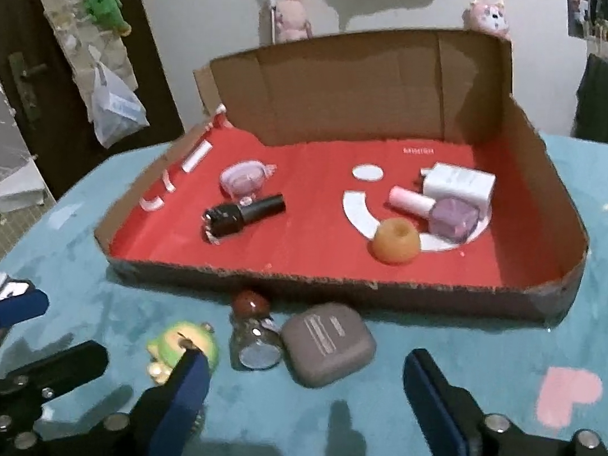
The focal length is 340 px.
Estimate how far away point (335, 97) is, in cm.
37.8
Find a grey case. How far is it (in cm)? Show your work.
Pixel: (327, 344)
Edge pixels: (286, 361), (365, 324)
Span in pixels = sqrt((365 - 286)**2 + (361 - 324)**2) = 87 px
Actual span ~ 5.2 cm
Distance from the camera = focal length * actual span / span in pixels = 340 * 5.2 / 87 = 20.3 cm
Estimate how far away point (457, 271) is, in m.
0.232
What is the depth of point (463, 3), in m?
0.867
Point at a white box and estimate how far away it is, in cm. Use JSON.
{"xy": [463, 183], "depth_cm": 26.8}
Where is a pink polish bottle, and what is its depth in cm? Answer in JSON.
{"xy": [442, 212], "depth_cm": 25.3}
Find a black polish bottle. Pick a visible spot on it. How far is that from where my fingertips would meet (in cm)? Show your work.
Where the fingertips would meet: pixel (306, 360), depth ~ 12.9 cm
Black polish bottle: pixel (242, 214), depth ~ 30.8 cm
Ahead = object depth - fingertip depth = 30.8 - 12.9 = 17.9 cm
Right of the fingertips ~ -5.8 cm
Down from the fingertips ~ -8.3 cm
Distance = sqrt(ahead**2 + right**2 + down**2) = sqrt(17.9**2 + (-5.8)**2 + (-8.3)**2) = 20.6 cm
